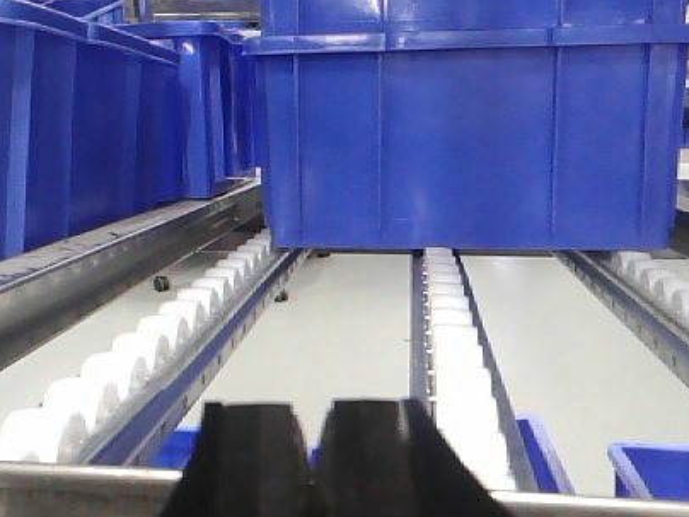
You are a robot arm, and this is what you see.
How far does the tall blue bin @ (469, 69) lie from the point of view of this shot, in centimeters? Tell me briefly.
The tall blue bin @ (469, 69) is at a depth of 62.3 cm.
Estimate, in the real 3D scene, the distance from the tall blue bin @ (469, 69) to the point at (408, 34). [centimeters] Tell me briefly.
From the tall blue bin @ (469, 69) to the point at (408, 34) it is 5.4 cm.
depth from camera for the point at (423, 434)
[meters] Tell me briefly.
Relative to the camera, the point at (423, 434) sits at a depth of 0.106 m.
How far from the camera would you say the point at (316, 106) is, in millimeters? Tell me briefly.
Along the camera's viewing axis, the point at (316, 106) is 630 mm out.
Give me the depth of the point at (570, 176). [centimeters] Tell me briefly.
From where the picture was taken, the point at (570, 176) is about 64.3 cm away.
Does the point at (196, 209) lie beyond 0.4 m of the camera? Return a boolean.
True
